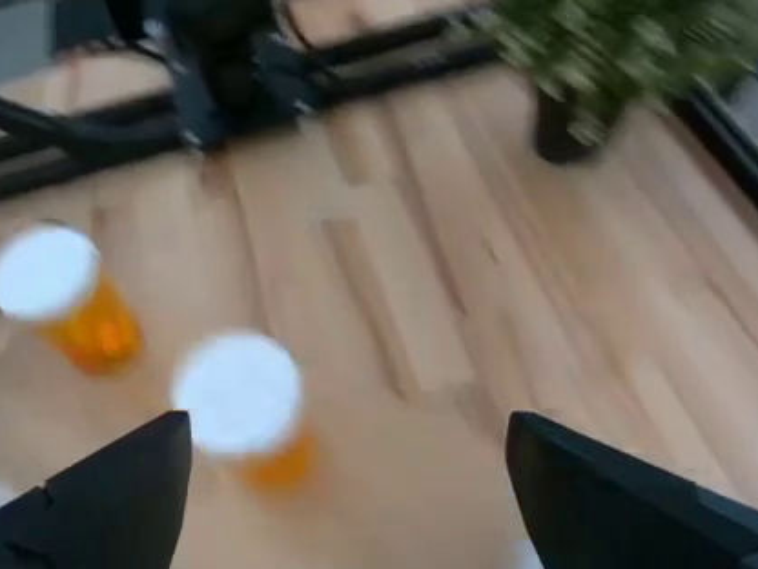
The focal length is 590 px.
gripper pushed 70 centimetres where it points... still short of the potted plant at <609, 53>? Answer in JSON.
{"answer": false}
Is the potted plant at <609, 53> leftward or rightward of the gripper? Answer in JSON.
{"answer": "right"}
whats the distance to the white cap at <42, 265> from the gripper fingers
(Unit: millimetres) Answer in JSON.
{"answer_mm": 185}
